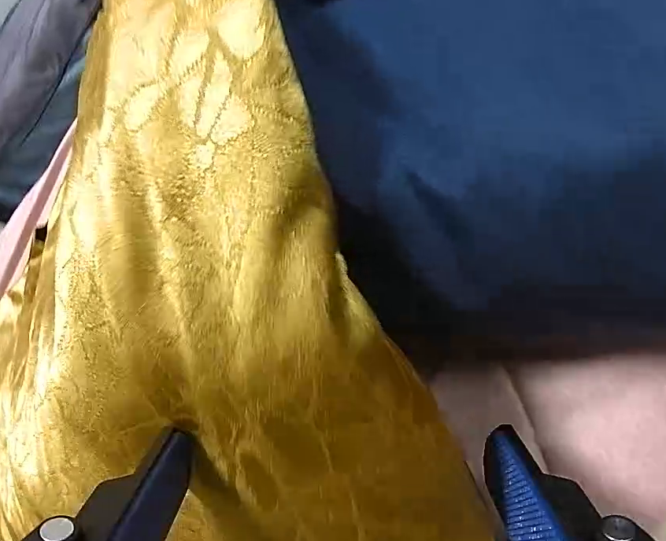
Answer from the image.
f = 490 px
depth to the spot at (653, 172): 80mm.
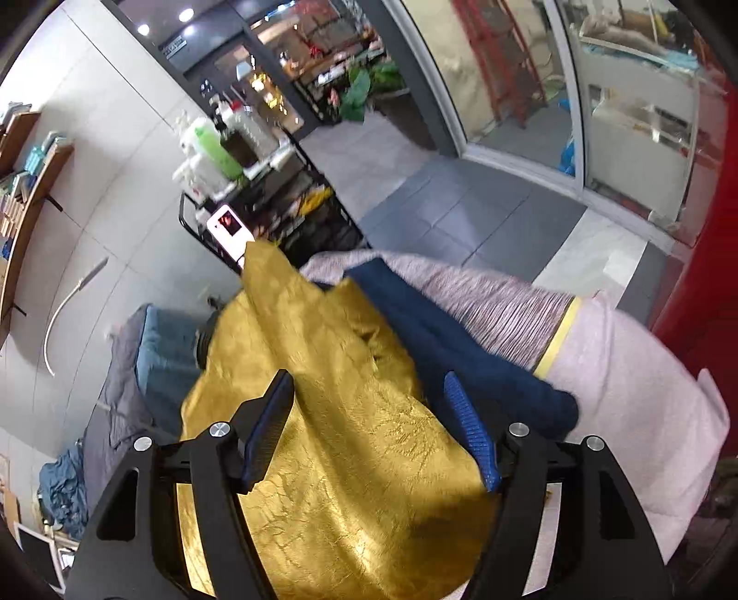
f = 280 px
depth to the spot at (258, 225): 645mm.
